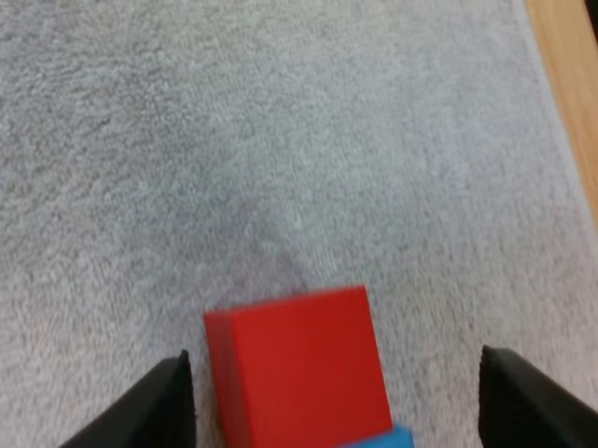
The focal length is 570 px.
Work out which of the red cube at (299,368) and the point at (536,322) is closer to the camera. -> Out of the red cube at (299,368) and the point at (536,322), closest to the camera is the red cube at (299,368).
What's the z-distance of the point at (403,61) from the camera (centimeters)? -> The point at (403,61) appears at a camera distance of 20.9 cm.
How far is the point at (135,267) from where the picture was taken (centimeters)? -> The camera sees the point at (135,267) at a depth of 17.1 cm.
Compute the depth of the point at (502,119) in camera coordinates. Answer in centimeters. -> Relative to the camera, the point at (502,119) sits at a depth of 22.1 cm.
